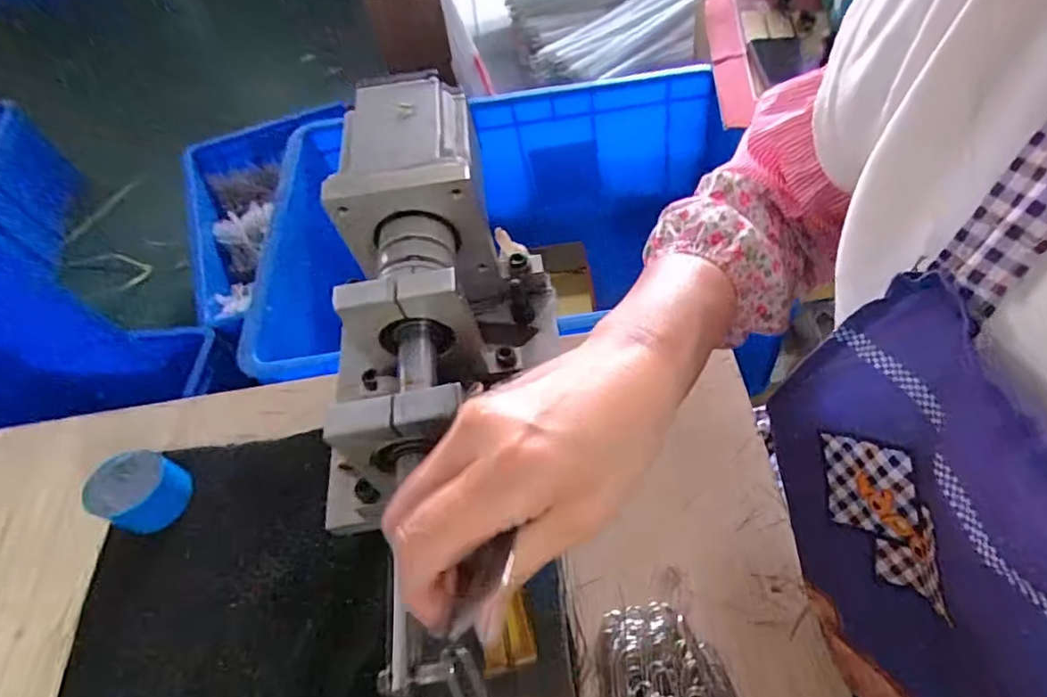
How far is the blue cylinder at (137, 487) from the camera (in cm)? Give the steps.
Edge pixels: (81, 492), (193, 492)
Physical size ≈ 7.7 cm
Apparent size = 193 − 81 = 112 px
Focal length ≈ 580 px
Depth = focal length × physical size / apparent size = 580 × 7.7 / 112 = 39.9 cm
